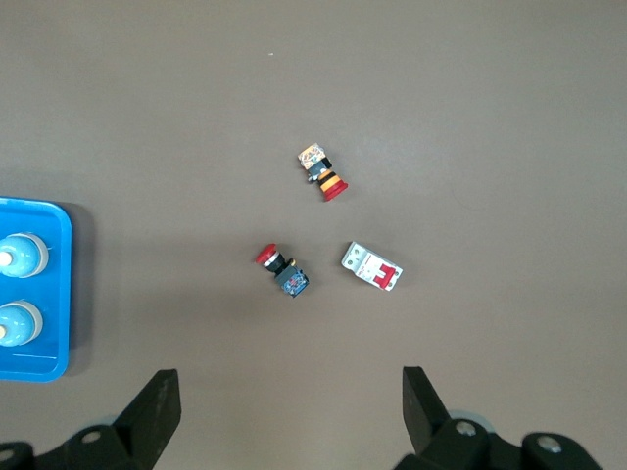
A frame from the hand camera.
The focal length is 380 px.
The tray located at (49, 295) appears at a camera distance of 22.0 inches.
Seen from the camera, the spot at pixel (253, 321) lies at a depth of 22.5 inches.
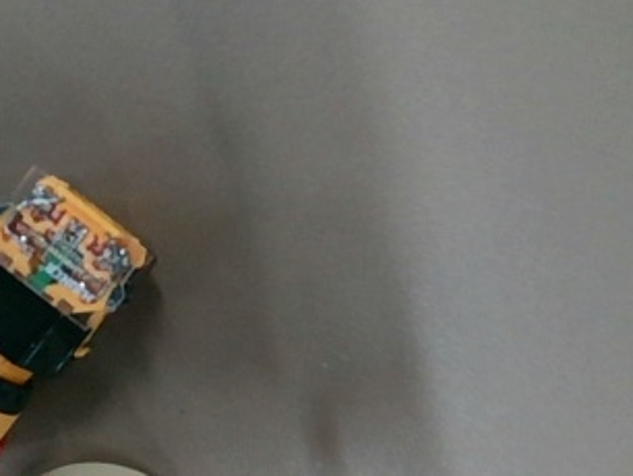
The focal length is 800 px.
The red-capped push button located at (3, 361) appears at a camera distance of 7.0 inches.
Seen from the camera, the spot at pixel (451, 139) lies at a depth of 8.3 inches.
